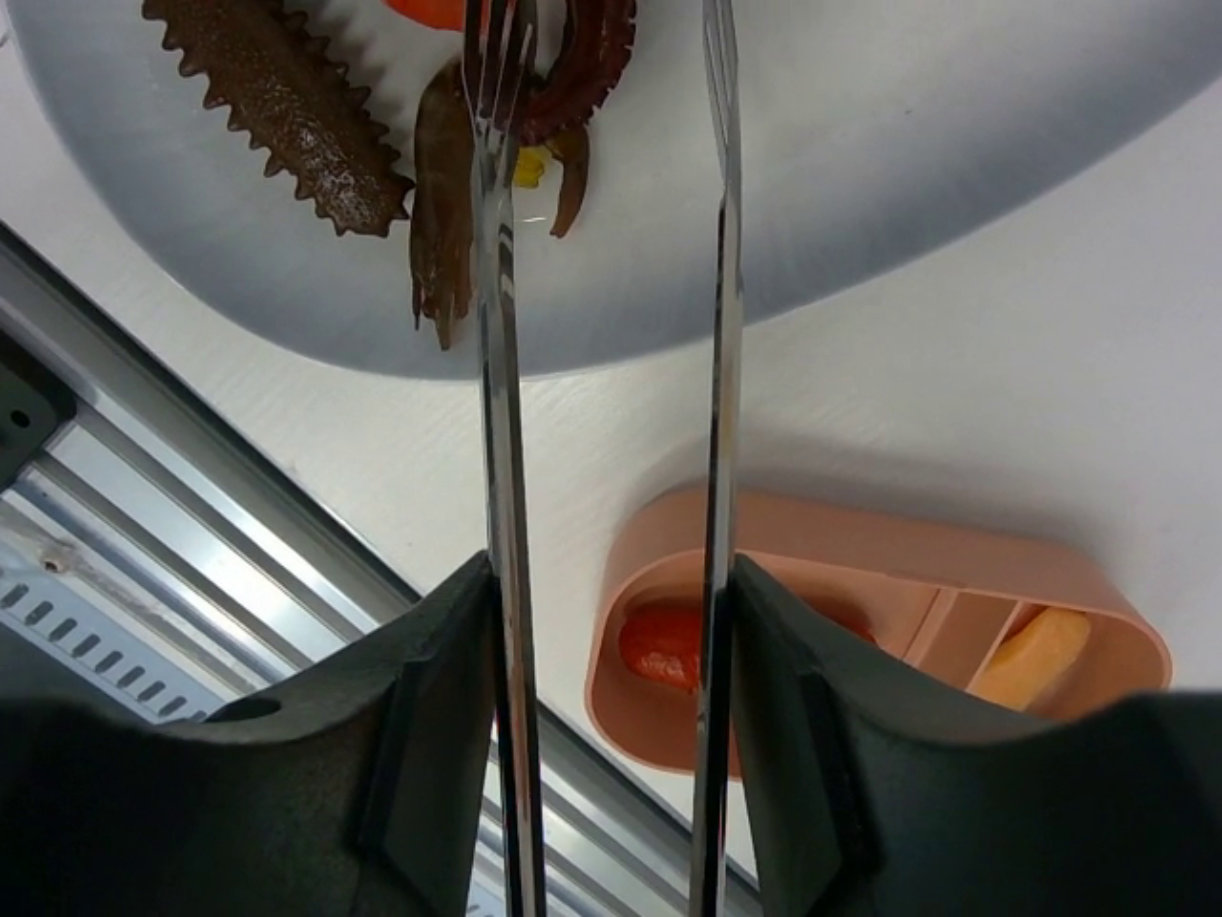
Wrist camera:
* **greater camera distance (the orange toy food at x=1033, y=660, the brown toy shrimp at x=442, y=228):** the orange toy food
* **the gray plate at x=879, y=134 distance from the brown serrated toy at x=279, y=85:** 15 cm
